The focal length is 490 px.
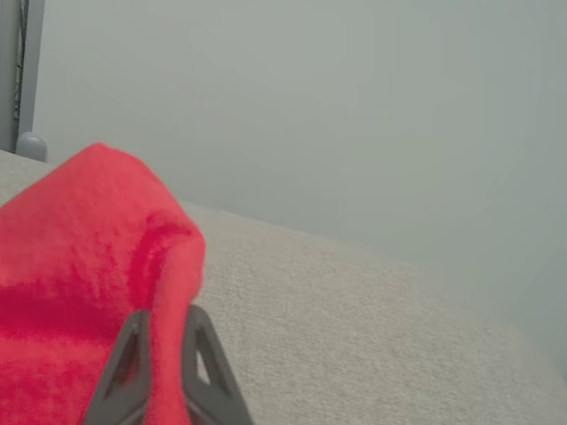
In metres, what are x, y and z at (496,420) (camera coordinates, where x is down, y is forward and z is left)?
(0.106, 0.268, -0.106)

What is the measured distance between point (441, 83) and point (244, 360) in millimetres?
517

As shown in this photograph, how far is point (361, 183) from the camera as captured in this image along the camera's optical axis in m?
0.698

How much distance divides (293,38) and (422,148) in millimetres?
215

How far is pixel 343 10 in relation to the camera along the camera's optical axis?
594 mm

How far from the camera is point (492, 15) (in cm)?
62.2

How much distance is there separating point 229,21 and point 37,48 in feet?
0.744

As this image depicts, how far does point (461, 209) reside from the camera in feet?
2.410

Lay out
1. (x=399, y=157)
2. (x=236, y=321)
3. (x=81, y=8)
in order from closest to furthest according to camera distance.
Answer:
1. (x=236, y=321)
2. (x=81, y=8)
3. (x=399, y=157)

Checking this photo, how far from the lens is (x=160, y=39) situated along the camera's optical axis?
575 mm

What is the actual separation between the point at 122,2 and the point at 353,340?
18.40 inches

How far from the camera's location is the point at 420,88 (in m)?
0.647

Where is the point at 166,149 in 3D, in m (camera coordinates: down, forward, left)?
(-0.084, 0.636, 0.154)

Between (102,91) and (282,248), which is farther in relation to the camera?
(102,91)

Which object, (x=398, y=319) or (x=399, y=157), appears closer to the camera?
(x=398, y=319)

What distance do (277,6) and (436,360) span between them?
43.2cm

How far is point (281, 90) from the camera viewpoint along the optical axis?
0.624 metres

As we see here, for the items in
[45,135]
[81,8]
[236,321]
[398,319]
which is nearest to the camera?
[236,321]

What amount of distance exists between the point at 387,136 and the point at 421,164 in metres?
0.062

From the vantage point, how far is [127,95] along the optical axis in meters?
0.597

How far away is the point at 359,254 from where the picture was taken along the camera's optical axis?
14.84 inches

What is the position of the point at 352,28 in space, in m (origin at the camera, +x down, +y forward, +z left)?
(-0.201, 0.604, -0.069)

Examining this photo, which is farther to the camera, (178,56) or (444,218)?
(444,218)
